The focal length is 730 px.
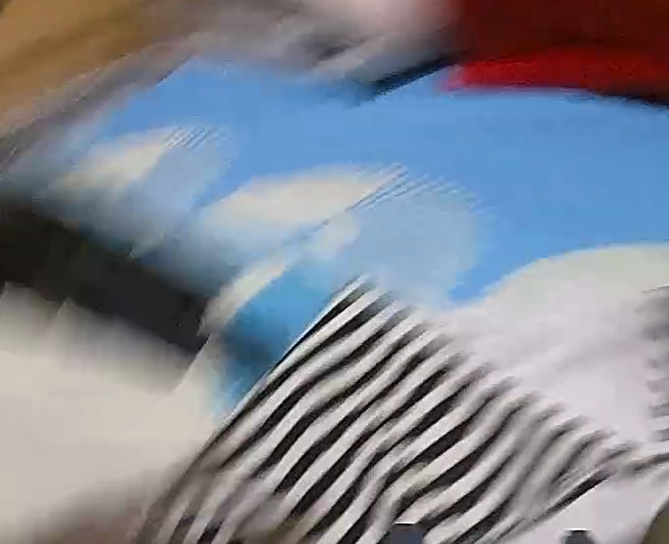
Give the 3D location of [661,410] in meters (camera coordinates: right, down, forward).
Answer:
(0.161, 0.067, 0.328)

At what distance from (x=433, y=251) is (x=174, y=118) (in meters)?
0.497

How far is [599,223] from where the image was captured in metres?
0.527

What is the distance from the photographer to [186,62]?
3.657 feet

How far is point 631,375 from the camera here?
35.6 cm

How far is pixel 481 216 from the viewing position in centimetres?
56.1

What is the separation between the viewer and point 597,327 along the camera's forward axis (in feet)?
1.305

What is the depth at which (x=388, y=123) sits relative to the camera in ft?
2.536

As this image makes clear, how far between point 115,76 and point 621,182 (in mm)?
877

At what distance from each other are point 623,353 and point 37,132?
90.0cm

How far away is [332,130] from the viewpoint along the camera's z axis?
30.66 inches

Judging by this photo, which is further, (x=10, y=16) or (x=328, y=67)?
(x=10, y=16)

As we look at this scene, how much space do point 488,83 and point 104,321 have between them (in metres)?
0.713

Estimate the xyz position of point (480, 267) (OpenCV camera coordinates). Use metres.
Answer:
(0.100, -0.004, 0.498)

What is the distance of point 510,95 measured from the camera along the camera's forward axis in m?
0.803

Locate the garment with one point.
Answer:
(386, 422)

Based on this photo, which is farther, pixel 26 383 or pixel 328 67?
pixel 328 67
